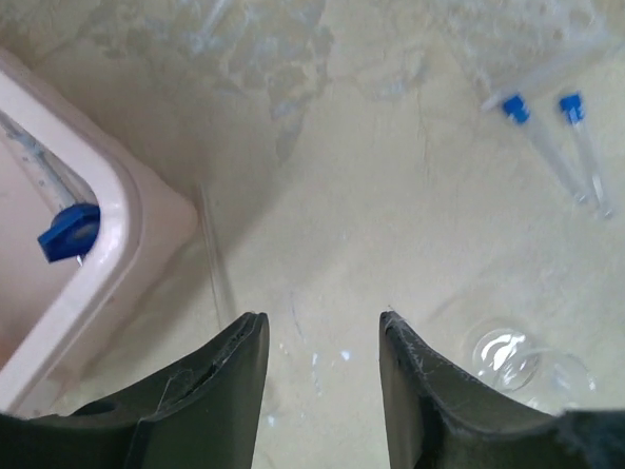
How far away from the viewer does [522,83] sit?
29.0 cm

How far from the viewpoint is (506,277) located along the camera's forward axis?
0.297 m

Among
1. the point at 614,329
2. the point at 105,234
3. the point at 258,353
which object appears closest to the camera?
the point at 258,353

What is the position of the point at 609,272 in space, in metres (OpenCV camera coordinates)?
(0.200, 0.025, 0.288)

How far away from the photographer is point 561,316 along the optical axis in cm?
29.3

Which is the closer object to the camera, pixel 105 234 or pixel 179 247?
pixel 105 234

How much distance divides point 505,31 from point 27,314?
0.384 m

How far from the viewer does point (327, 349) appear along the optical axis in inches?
12.36

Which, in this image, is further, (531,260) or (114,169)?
(531,260)

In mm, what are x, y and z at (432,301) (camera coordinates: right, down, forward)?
(83, 46, 304)

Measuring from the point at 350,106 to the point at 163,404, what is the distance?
0.260 meters

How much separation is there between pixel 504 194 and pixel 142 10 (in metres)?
0.275

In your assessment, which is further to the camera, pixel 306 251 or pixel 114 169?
pixel 306 251

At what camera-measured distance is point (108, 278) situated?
0.175 meters

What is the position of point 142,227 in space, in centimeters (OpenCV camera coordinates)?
(-6.4, -0.3, 17.8)

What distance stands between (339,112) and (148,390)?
0.830ft

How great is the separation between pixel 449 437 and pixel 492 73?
0.287 metres

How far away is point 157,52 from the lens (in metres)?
0.320

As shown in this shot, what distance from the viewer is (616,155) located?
28.5cm

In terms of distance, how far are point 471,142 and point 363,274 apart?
11.4 cm

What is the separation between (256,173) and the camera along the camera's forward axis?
315mm

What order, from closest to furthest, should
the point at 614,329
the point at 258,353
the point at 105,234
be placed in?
1. the point at 258,353
2. the point at 105,234
3. the point at 614,329

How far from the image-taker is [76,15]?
0.325 m
